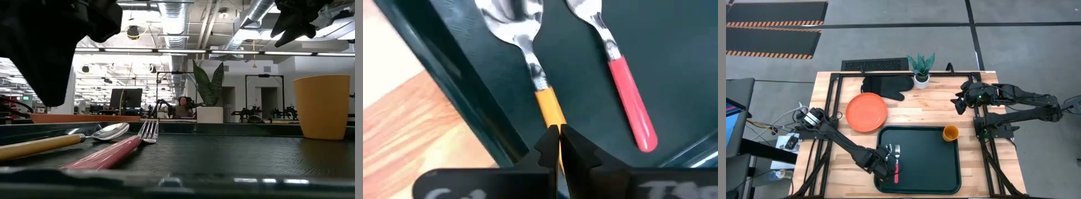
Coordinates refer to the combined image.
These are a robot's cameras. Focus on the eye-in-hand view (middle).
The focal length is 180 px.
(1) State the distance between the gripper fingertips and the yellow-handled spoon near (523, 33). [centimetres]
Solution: 7.5 centimetres away.
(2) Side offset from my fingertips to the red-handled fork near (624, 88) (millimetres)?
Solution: 55 millimetres to the right.
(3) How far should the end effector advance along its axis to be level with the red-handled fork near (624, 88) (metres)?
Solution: Roughly 0.042 metres ahead of the tips.
